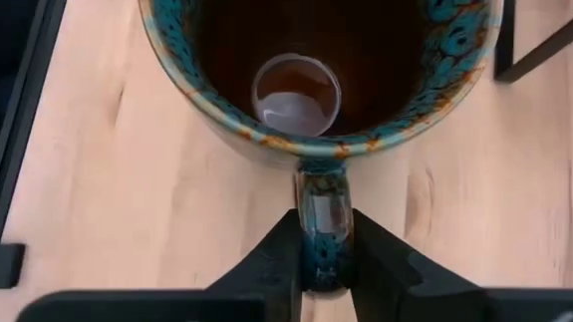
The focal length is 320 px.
Operator: The spot at (62, 173) is how far from the camera? Use a full sentence.
Robot: From the lens, the spot at (62, 173) is about 8.0 inches away.
Operator: Camera distance of the spot at (241, 187)? Tell me briefly.
Robot: The depth of the spot at (241, 187) is 7.6 inches.
Operator: What's the spatial distance between the spot at (62, 173) and the spot at (477, 240)? Use a full sentence.
Robot: A string stretched from the spot at (62, 173) to the spot at (477, 240) would measure 9.9 inches.
Operator: which one is more distant the spot at (344, 321) or the spot at (56, 43)
Use a full sentence.
Robot: Comparing how far the spot at (344, 321) and the spot at (56, 43) are from the camera, the farther is the spot at (56, 43).
Operator: Quick one: depth of the spot at (477, 240)? Tell me briefly.
Robot: The depth at the spot at (477, 240) is 6.9 inches.
Operator: depth of the spot at (311, 104)
Use a full sentence.
Robot: The distance between the lens and the spot at (311, 104) is 6.4 inches.
